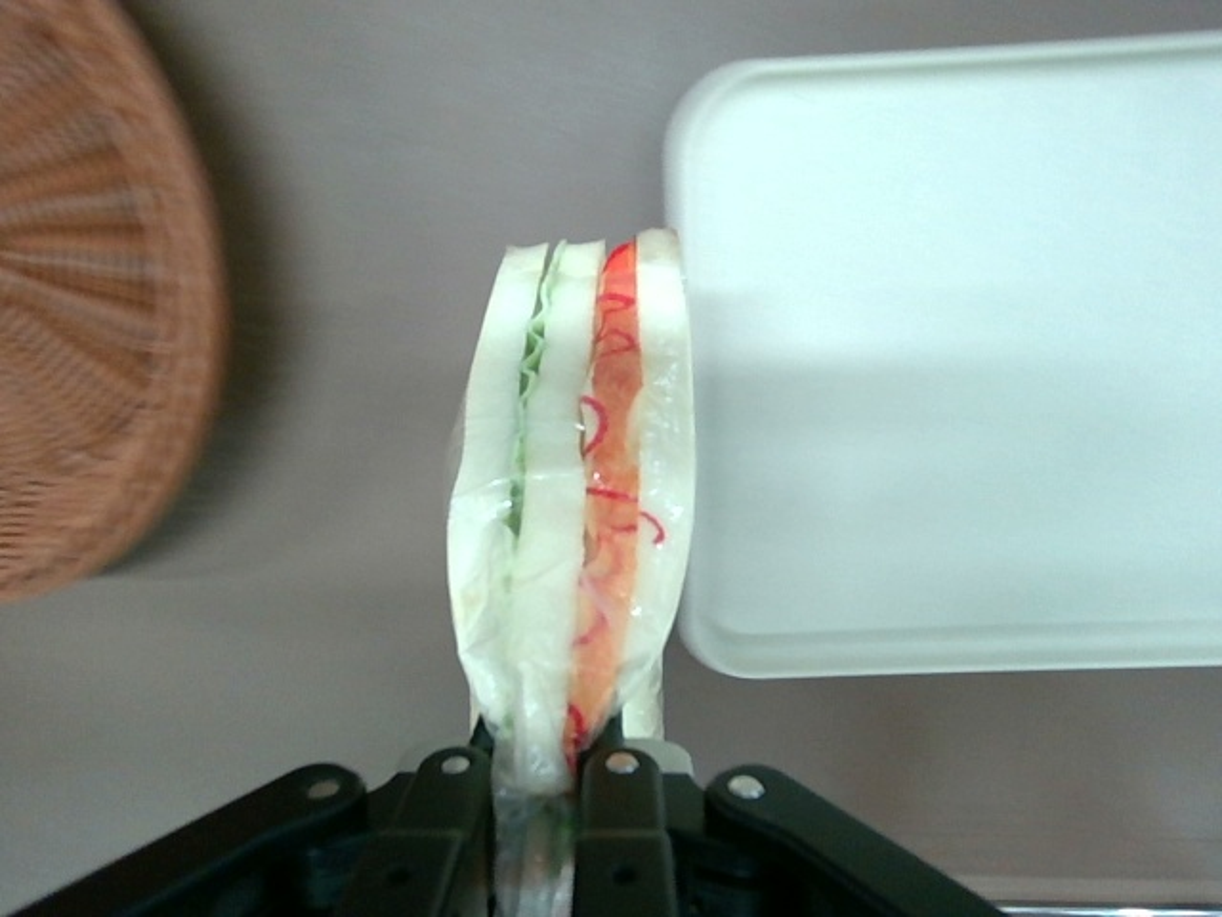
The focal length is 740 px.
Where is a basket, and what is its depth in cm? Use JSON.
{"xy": [84, 308], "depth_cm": 30.6}
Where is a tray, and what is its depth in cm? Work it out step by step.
Position in the image: (953, 363)
Endpoints: (941, 52), (958, 670)
Size in the image = sqrt((958 - 941)**2 + (670 - 52)**2) = 618 px
True size ~ 26.8 cm
Depth = focal length * true size / size in the image = 740 * 26.8 / 618 = 32.1 cm
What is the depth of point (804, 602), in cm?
35.4
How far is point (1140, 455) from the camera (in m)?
0.325
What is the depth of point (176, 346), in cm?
26.6
